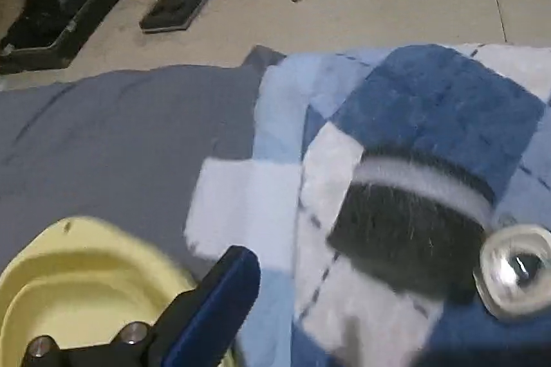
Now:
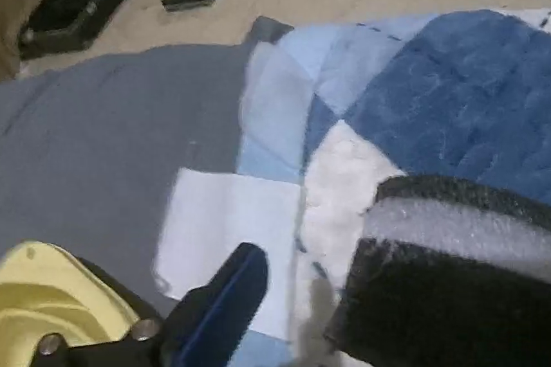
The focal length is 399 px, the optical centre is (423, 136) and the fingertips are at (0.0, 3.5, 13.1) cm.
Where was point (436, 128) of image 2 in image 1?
[395, 126]
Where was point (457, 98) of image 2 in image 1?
[409, 106]
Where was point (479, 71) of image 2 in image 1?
[425, 87]
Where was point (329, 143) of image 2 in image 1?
[320, 137]
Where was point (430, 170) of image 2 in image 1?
[394, 145]
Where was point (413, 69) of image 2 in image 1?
[378, 87]
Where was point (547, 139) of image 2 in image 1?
[471, 133]
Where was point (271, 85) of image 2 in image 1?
[277, 97]
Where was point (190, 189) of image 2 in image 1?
[214, 172]
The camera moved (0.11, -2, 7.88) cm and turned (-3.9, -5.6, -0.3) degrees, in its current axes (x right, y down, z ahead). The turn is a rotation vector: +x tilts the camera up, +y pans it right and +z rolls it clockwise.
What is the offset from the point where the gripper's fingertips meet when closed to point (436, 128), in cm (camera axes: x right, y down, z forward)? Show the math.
Same point in image 1: (395, 126)
Lens distortion: small
Without the rotation = (395, 126) rotated by (3.9, 5.6, 0.3) degrees = (434, 99)
Shift in y = 99 - 128 = -29 px
Pixels from centre = 99 - 136 = -37 px
Depth = (focal length * move down - pixels from centre * move ahead) / shift = (399 * (-2) - (-37) * 7.88) / (-29) = (-798 - (-291.56)) / (-29) = -506.44 / (-29) = 17.5 cm
Right of the camera = (x - centre x) * depth / focal length = (436 - 423) * 17.5 / 399 = 0.6 cm
Down from the camera = (y - centre y) * depth / focal length = (128 - 136) * 17.5 / 399 = -0.4 cm
Offset = (right, down, depth) - fingertips = (0.6, -0.4, 17.5) - (0.0, 3.5, 13.1) = (0.6, -3.9, 4.4) cm
Between the fingers? no
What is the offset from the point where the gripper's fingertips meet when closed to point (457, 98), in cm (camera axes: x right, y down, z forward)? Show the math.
Same point in image 1: (409, 106)
Lens distortion: small
Without the rotation = (409, 106) rotated by (3.9, 5.6, 0.3) degrees = (448, 78)
Shift in y = 78 - 98 = -20 px
Pixels from centre = 78 - 136 = -58 px
Depth = (focal length * move down - pixels from centre * move ahead) / shift = (399 * (-2) - (-58) * 7.88) / (-20) = (-798 - (-457.04)) / (-20) = -340.96 / (-20) = 17.0 cm
Right of the camera = (x - centre x) * depth / focal length = (457 - 423) * 17.0 / 399 = 1.4 cm
Down from the camera = (y - centre y) * depth / focal length = (98 - 136) * 17.0 / 399 = -1.6 cm
Offset = (right, down, depth) - fingertips = (1.4, -1.6, 17.0) - (0.0, 3.5, 13.1) = (1.4, -5.1, 3.9) cm
Between the fingers? no
